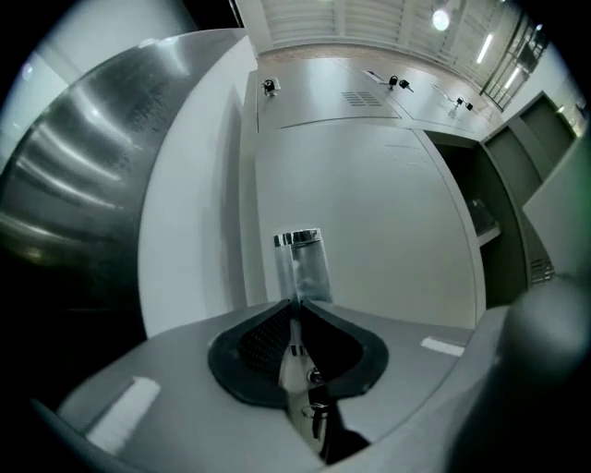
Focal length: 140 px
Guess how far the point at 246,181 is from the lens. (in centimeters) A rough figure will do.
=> 16 cm
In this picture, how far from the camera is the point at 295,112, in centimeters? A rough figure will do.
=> 18 cm
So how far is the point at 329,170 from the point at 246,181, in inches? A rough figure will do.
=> 4 in
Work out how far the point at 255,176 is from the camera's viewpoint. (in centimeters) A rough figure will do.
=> 16 cm
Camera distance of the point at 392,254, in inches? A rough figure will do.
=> 5 in
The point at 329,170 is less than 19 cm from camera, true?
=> Yes
